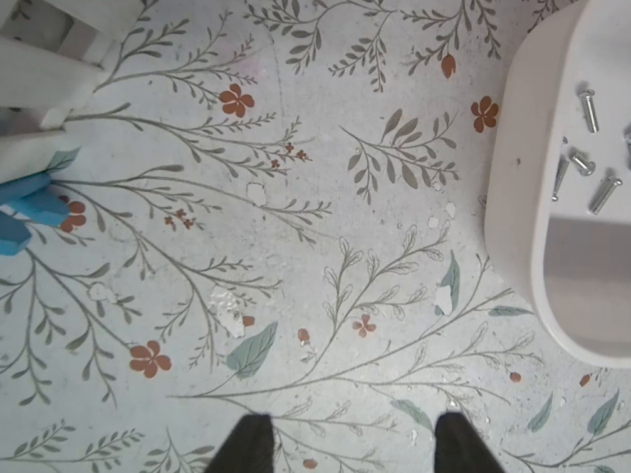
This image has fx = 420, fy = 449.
Along the approach axis, how far is the screw seen at (x=613, y=180) ahead of the jaws (cm)? Roughly is fine.
15
Test item: indicate whether the screw seen at (x=613, y=180) is located left or right of the gripper.
right
